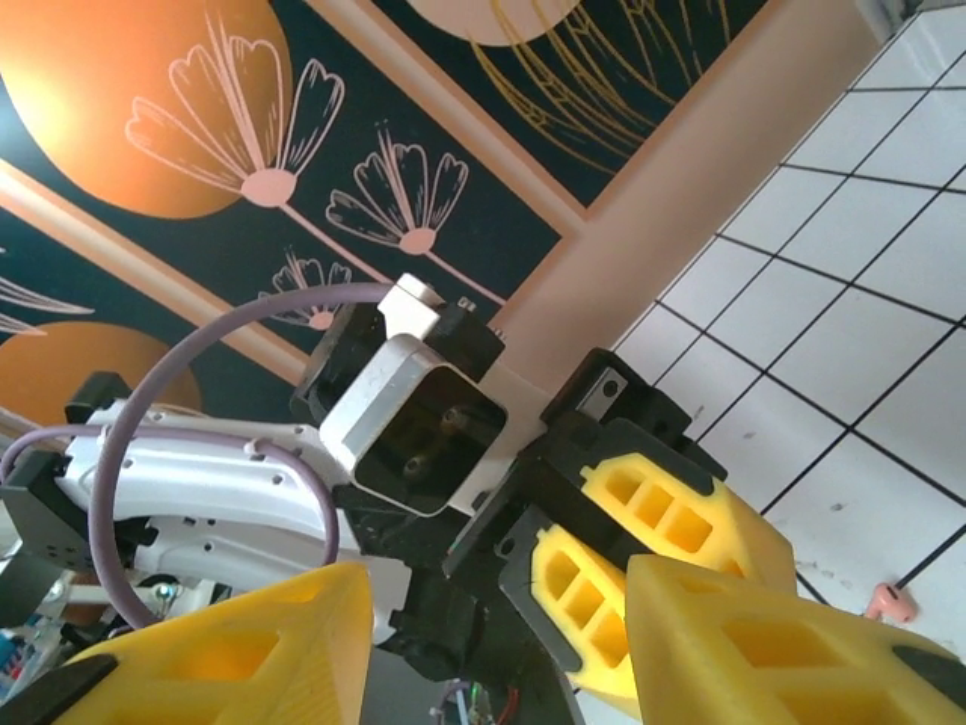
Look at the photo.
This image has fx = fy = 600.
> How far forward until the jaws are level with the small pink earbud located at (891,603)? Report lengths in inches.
Approximately 7.0 in.
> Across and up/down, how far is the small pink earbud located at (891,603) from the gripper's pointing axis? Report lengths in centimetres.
Shift 23.4 cm to the right and 20.1 cm down.
